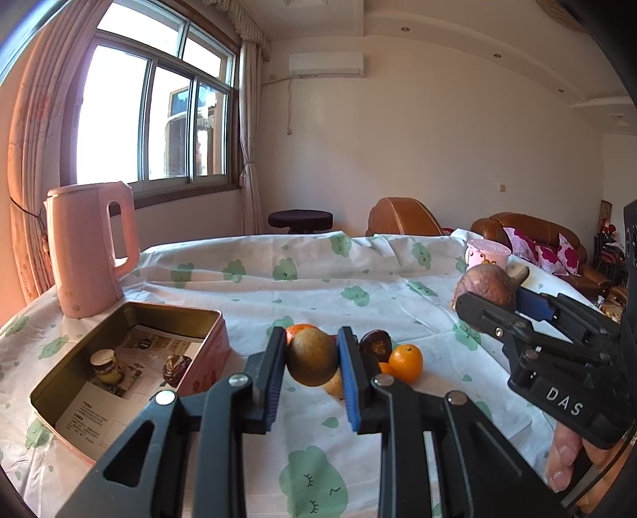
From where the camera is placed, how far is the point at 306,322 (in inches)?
12.10

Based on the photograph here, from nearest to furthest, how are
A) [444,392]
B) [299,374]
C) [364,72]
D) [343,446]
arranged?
[299,374] → [343,446] → [444,392] → [364,72]

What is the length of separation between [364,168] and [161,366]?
2523mm

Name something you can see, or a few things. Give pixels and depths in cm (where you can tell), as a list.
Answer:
- open pink tin box (131, 318): 25.2 cm
- pink kettle (85, 247)
- round brown-green fruit (312, 356): 10.3 cm
- dark wrinkled fruit (376, 344): 23.5 cm
- tangerine (291, 332)

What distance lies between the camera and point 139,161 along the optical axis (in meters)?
1.082

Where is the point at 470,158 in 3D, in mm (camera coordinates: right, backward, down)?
(1758, -2044, -1261)

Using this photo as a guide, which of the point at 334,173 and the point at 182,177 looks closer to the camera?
the point at 182,177

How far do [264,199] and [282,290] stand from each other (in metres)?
2.373

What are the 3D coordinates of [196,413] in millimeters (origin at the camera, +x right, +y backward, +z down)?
(-38, -65, 47)

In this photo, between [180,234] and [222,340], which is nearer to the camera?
[222,340]

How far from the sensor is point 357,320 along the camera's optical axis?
0.315 m

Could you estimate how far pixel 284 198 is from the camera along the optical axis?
2.546 metres

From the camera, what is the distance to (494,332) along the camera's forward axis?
0.338ft

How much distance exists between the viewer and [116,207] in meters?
0.933

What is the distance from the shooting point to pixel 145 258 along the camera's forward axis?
15.91 inches

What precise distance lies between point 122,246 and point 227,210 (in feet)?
3.946

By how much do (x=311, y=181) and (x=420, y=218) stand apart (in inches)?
56.69

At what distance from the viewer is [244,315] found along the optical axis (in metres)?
0.319
